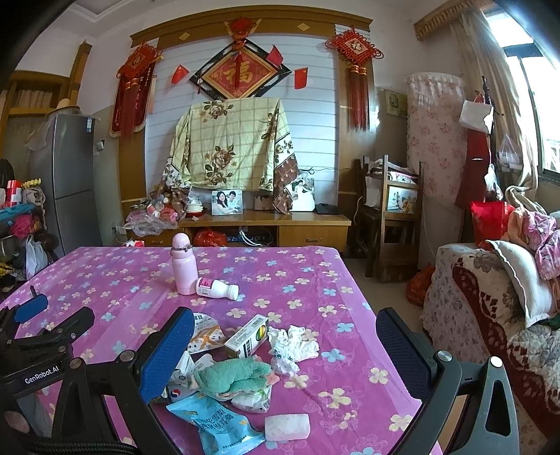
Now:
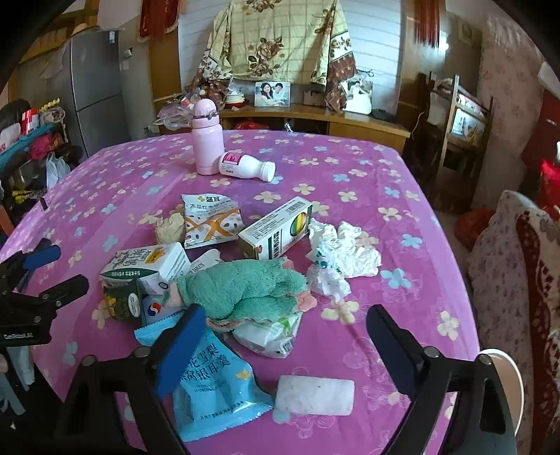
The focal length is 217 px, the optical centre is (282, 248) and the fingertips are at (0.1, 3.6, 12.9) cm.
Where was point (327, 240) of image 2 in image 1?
[280, 341]
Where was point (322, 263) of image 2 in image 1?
[278, 355]
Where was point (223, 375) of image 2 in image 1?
[231, 424]
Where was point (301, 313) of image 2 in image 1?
[271, 385]
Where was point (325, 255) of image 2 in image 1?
[279, 351]
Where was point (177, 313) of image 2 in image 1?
[196, 393]
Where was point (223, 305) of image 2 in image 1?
[225, 385]
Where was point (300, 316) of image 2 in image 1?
[270, 387]
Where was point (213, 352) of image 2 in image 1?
[222, 413]
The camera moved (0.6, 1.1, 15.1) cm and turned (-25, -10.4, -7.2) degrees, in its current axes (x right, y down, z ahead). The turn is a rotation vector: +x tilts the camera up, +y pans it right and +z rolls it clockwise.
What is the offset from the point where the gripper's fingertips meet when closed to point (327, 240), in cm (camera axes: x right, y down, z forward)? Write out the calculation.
Same point in image 1: (280, 341)
Lens distortion: too large to triangulate
Depth by eye ≈ 24.9 cm
Right of the camera = (x - centre x) * depth / focal length = (327 - 282) * 24.9 / 217 = 5.2 cm
Down from the camera = (y - centre y) * depth / focal length = (240 - 248) * 24.9 / 217 = -0.9 cm
Offset = (right, down, depth) - fingertips = (5.2, -0.9, 24.9) - (0.1, 3.6, 12.9) = (5.1, -4.5, 12.0) cm
If I closed now, would that point be between the fingertips? no
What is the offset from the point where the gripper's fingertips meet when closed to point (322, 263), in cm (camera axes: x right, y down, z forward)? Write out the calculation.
Same point in image 1: (278, 355)
Lens distortion: too large to triangulate
Depth by eye ≈ 20.1 cm
Right of the camera = (x - centre x) * depth / focal length = (322 - 282) * 20.1 / 217 = 3.7 cm
Down from the camera = (y - centre y) * depth / focal length = (263 - 248) * 20.1 / 217 = 1.4 cm
Offset = (right, down, depth) - fingertips = (3.7, 1.4, 20.1) - (0.1, 3.6, 12.9) = (3.6, -2.2, 7.2) cm
If I closed now, would that point be between the fingertips? no
